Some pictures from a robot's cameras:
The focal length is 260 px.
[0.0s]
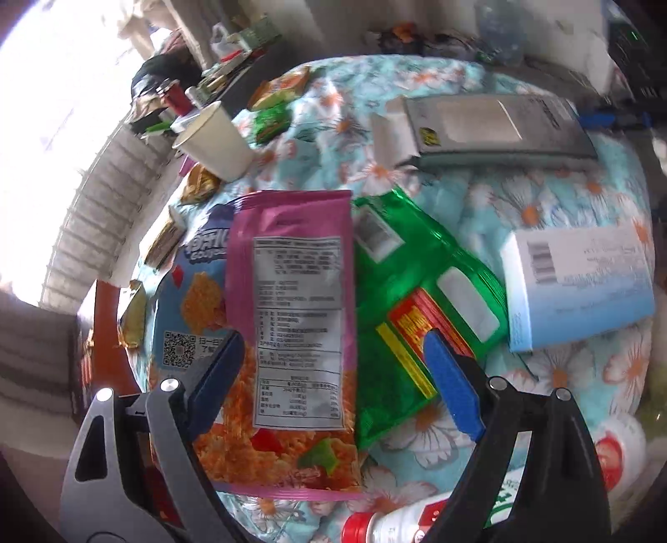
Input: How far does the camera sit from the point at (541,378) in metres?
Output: 0.118 meters.
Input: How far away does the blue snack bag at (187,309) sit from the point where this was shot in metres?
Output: 0.161 meters.
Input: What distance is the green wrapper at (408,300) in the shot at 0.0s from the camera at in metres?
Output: 0.156 meters.
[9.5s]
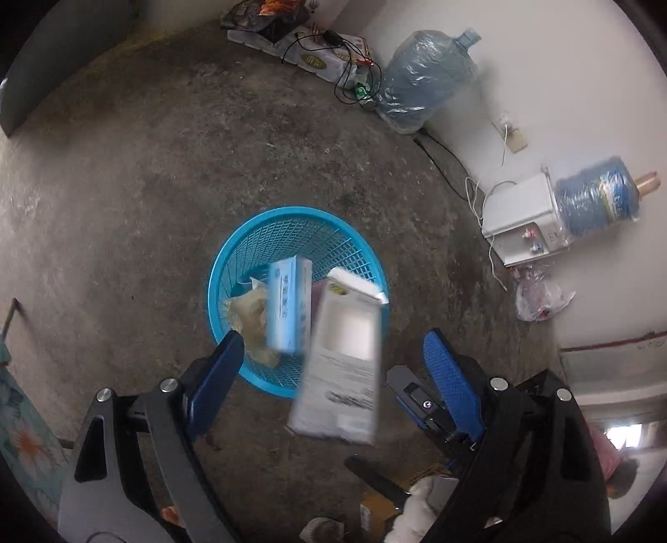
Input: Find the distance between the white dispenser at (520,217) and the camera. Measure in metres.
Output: 0.825 meters.
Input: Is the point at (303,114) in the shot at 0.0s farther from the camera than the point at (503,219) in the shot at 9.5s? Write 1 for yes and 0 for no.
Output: 0
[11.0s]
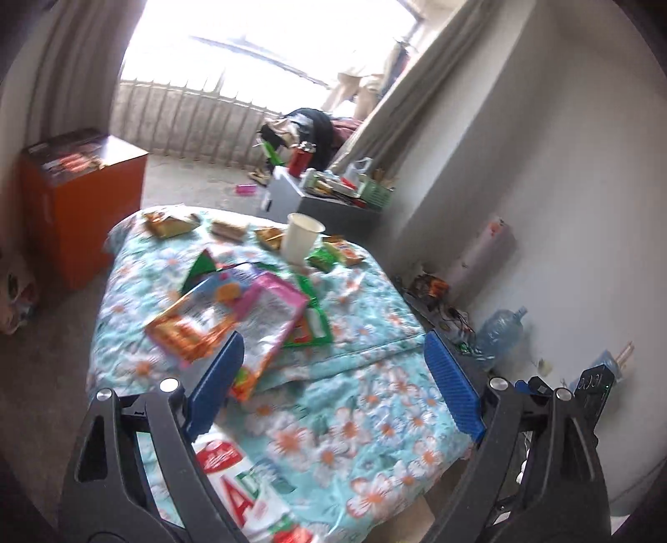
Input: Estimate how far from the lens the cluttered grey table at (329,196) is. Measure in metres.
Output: 1.241 meters.
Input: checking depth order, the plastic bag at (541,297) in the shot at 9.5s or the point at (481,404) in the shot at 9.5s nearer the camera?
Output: The point at (481,404) in the shot at 9.5s.
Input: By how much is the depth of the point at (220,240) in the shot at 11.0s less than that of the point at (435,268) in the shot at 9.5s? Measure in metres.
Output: 0.337 meters.
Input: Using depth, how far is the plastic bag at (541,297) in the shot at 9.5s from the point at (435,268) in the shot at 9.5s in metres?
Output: 0.875 meters.
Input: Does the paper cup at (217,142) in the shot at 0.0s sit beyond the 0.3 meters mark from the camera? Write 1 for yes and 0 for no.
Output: 0
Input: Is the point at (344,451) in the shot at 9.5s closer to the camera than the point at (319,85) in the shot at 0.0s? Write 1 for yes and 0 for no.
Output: 0
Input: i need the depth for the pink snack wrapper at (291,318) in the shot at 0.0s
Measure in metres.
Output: 0.158 meters.
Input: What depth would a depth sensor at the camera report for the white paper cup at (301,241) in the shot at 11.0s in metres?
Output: 0.472 meters.
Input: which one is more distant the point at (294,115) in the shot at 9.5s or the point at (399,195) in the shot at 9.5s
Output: The point at (399,195) in the shot at 9.5s.
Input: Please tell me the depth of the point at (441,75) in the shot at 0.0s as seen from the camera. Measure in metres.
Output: 0.227 meters.
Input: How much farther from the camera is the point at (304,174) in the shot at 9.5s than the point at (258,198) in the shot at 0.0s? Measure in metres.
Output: 0.433 meters.
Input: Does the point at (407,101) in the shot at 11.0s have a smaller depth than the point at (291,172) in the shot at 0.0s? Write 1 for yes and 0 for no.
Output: 0
